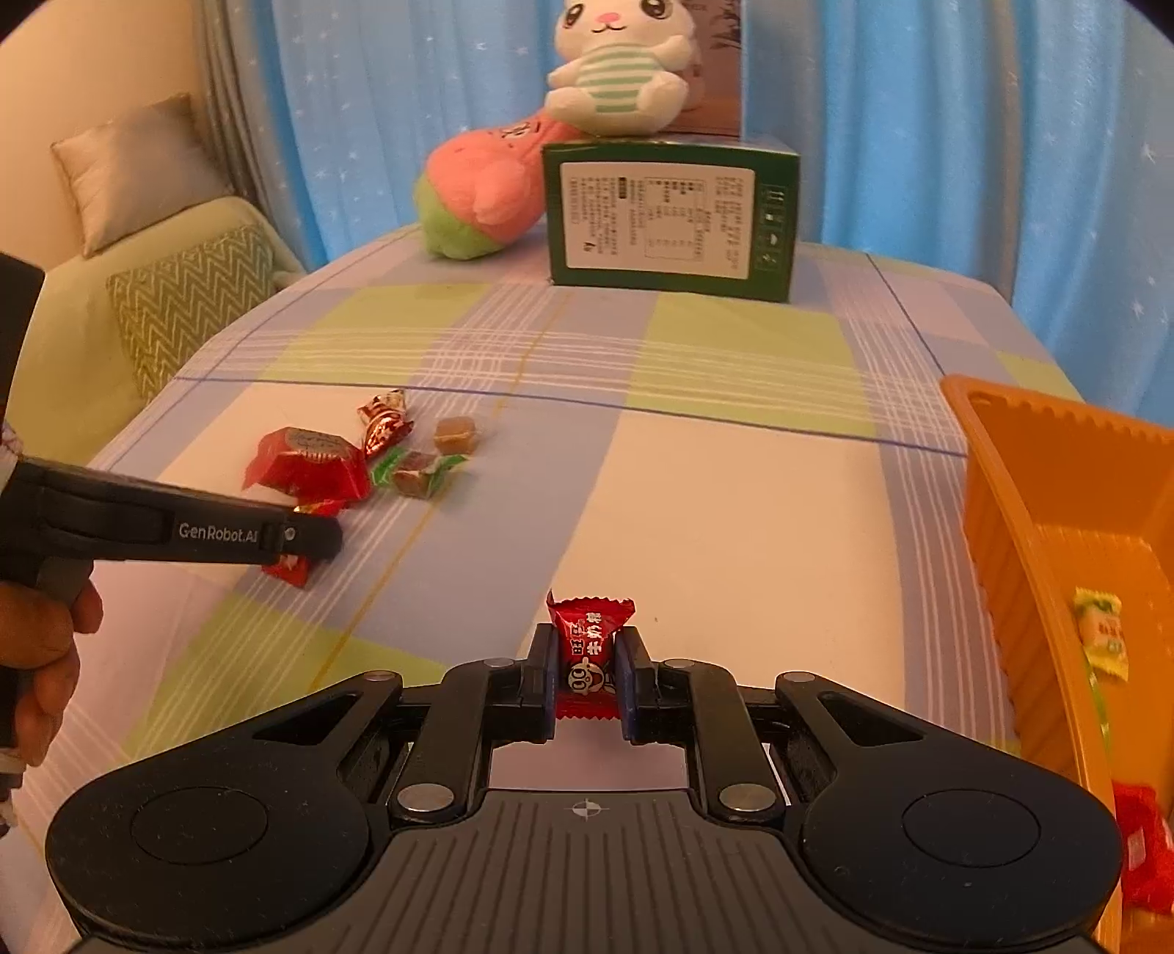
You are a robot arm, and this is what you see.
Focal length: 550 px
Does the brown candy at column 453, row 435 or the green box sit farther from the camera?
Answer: The green box.
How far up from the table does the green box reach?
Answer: Approximately 123 mm.
